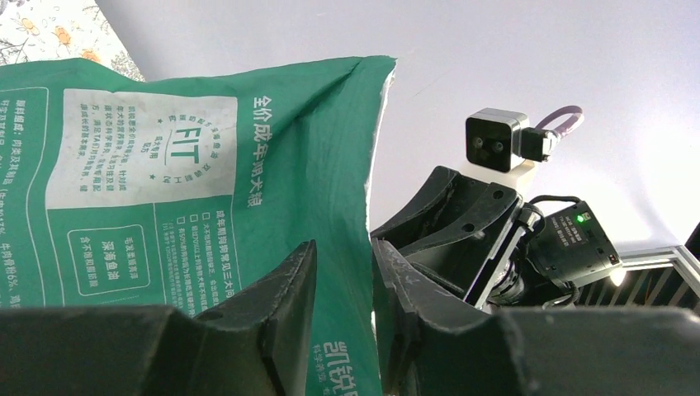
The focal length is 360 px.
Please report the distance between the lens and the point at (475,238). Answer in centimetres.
I'd estimate 23.1 centimetres.
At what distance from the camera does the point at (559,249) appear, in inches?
It's about 11.3 inches away.
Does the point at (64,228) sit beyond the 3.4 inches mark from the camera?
Yes.
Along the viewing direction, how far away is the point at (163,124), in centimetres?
It's roughly 15.7 centimetres from the lens.
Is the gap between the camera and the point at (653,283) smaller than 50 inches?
No.
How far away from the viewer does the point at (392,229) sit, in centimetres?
That's 24.5 centimetres.
